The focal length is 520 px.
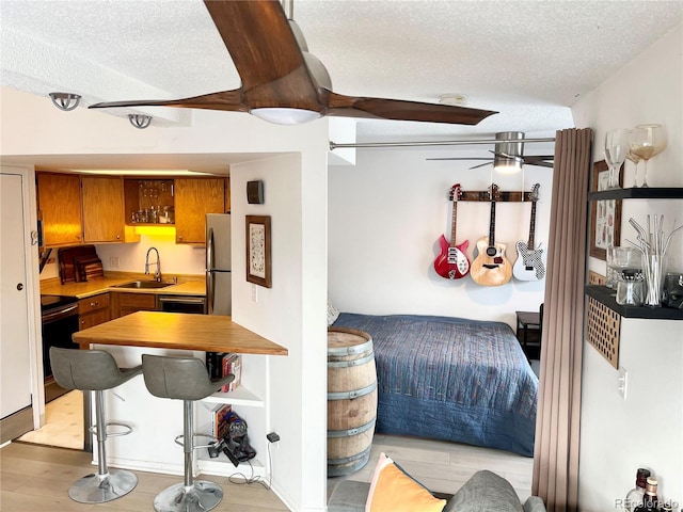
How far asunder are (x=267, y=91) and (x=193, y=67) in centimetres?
115

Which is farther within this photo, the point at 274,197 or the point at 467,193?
the point at 467,193

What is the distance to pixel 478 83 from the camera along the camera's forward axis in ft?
7.47

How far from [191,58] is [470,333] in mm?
3585

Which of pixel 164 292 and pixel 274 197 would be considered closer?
pixel 274 197

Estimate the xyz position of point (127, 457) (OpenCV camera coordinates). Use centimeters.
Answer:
(-145, 136, 351)

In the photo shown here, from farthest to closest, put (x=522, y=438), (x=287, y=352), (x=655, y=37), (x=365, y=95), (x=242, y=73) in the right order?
(x=522, y=438) > (x=287, y=352) > (x=365, y=95) > (x=655, y=37) > (x=242, y=73)

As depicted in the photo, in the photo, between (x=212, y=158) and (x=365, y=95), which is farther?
(x=212, y=158)

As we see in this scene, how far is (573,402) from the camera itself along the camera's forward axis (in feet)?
7.51

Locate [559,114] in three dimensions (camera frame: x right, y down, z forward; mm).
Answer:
(1332, -863, 3172)

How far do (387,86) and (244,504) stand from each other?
2482 mm

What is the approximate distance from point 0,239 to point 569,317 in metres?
3.76

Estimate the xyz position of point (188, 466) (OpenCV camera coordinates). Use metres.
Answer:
(-0.92, 1.26, 3.11)

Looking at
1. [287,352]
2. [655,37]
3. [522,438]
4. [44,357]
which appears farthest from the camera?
[44,357]

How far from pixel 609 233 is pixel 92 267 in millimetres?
5161

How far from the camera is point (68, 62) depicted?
1.83 m

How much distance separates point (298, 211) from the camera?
2855 mm

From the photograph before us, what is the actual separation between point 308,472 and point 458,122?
90.2 inches

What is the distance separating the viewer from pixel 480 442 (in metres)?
3.80

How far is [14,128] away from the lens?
3197 millimetres

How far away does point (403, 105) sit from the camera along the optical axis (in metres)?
1.29

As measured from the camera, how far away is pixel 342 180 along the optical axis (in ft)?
18.2

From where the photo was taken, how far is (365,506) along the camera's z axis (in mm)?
2051
